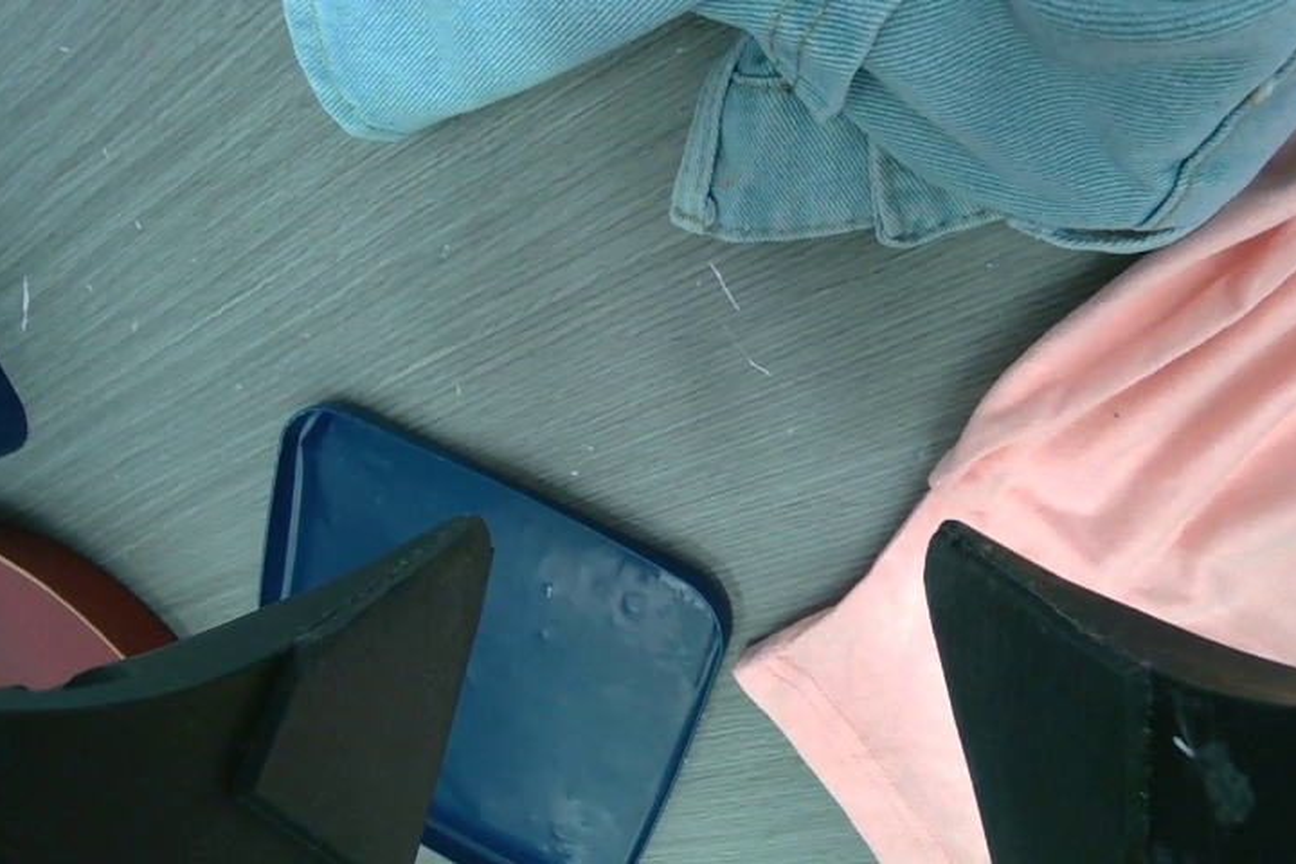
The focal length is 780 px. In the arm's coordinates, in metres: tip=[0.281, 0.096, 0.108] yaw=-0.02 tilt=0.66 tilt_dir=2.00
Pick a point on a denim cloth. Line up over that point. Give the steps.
Denim cloth: pixel (1035, 108)
Where the gripper would land: (809, 414)
Gap right in the image ≈ 0.054 m
Gap up in the image ≈ 0.077 m
Image right, in the arm's axes = (cos(yaw), sin(yaw)) = (cos(-0.02), sin(-0.02)) = (1.000, -0.020)
Image up, in the arm's axes = (-sin(yaw), cos(yaw)) = (0.020, 1.000)
Move = gap right × image right + gap up × image up = 0.054 × (1.000, -0.020) + 0.077 × (0.020, 1.000) = (0.056, 0.076) m
Target = tip + move = (0.281, 0.096) + (0.056, 0.076) = (0.337, 0.172) m
Length of the move = √(0.056² + 0.076²) = 0.094 m
Already lined up (within 0.02 m)? 0.094 ≥ 0.02, so no
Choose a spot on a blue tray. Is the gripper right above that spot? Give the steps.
Blue tray: pixel (600, 638)
Where the gripper would land: (809, 414)
Gap right in the image ≈ -0.075 m
Gap up in the image ≈ -0.091 m
Image right, in the arm's axes = (cos(yaw), sin(yaw)) = (cos(-0.02), sin(-0.02)) = (1.000, -0.020)
Image up, in the arm's axes = (-sin(yaw), cos(yaw)) = (0.020, 1.000)
Move = gap right × image right + gap up × image up = -0.075 × (1.000, -0.020) + (-0.091) × (0.020, 1.000) = (-0.077, -0.089) m
Target = tip + move = (0.281, 0.096) + (-0.077, -0.089) = (0.204, 0.007) m
Length of the move = √((-0.077)² + (-0.089)²) = 0.118 m
Lined up (within 0.02 m)? 0.118 ≥ 0.02, so no
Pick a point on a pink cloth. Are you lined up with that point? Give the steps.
Pink cloth: pixel (1221, 454)
Where the gripper would land: (809, 414)
Gap right in the image ≈ 0.110 m
Gap up in the image ≈ 0.000 m
Image right, in the arm's axes = (cos(yaw), sin(yaw)) = (cos(-0.02), sin(-0.02)) = (1.000, -0.020)
Image up, in the arm's axes = (-sin(yaw), cos(yaw)) = (0.020, 1.000)
Move = gap right × image right + gap up × image up = 0.110 × (1.000, -0.020) + 0.000 × (0.020, 1.000) = (0.110, -0.002) m
Target = tip + move = (0.281, 0.096) + (0.110, -0.002) = (0.391, 0.094) m
Length of the move = √(0.110² + (-0.002)²) = 0.110 m
Lined up (within 0.02 m)? 0.110 ≥ 0.02, so no
